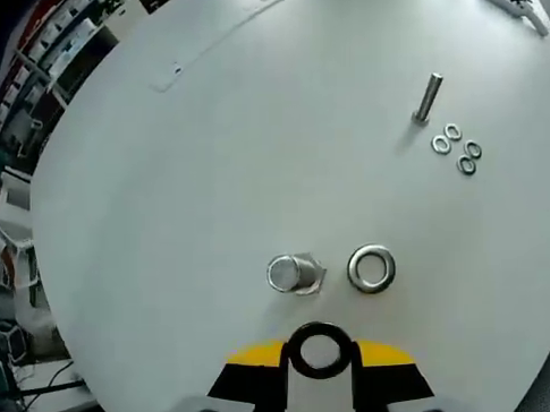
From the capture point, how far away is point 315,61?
0.24 metres

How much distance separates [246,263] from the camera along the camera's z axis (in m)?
0.19

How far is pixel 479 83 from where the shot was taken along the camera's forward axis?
179 mm

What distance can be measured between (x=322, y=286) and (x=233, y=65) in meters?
0.28

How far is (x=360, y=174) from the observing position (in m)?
0.18

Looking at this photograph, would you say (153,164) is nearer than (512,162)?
No

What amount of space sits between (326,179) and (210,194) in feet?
0.34

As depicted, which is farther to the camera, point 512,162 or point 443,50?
point 443,50

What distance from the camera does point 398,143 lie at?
0.18 meters

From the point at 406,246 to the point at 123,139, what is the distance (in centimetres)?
37.7

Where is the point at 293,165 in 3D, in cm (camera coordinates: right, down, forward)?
(1.5, -3.4, 20.1)

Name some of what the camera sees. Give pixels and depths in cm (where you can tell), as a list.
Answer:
- dark washer (320,351)
- large threaded stud (295,273): 10.8 cm
- big silver washer (371,267): 16.0 cm
- thinner stud (428,96): 14.6 cm
- white table (278,106): 22.6 cm

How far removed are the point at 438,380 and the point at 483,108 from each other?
0.898 feet

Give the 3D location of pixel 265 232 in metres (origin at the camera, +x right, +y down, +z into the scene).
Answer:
(-0.007, 0.021, 0.191)

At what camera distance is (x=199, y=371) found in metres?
0.17

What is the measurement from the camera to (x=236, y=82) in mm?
256

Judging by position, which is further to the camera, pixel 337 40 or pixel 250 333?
pixel 337 40

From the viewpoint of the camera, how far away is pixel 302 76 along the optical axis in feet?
0.76
